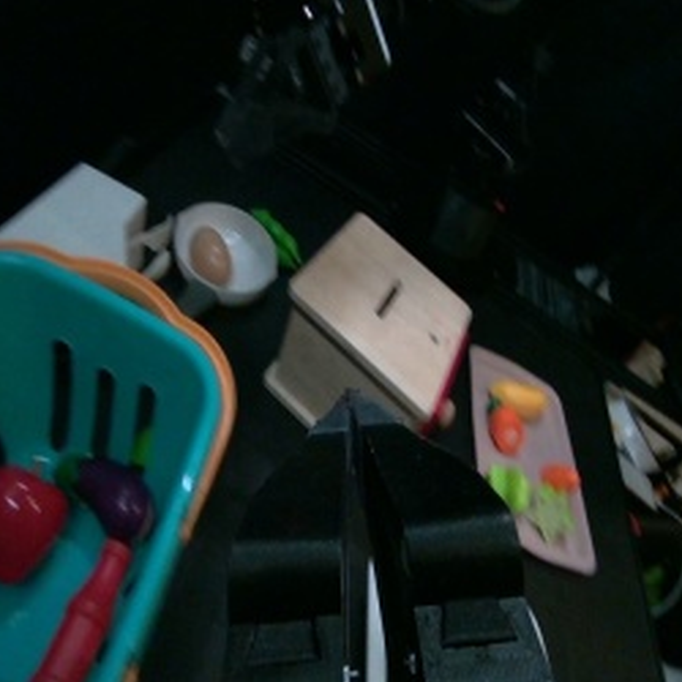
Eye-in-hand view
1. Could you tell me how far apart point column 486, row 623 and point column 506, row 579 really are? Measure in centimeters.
0.6 cm.
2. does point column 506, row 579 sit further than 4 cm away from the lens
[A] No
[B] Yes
[B]
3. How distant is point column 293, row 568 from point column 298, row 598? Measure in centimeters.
0.4 cm.
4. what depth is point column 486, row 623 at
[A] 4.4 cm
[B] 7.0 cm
[B]
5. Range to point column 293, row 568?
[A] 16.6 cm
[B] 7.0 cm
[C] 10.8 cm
[B]
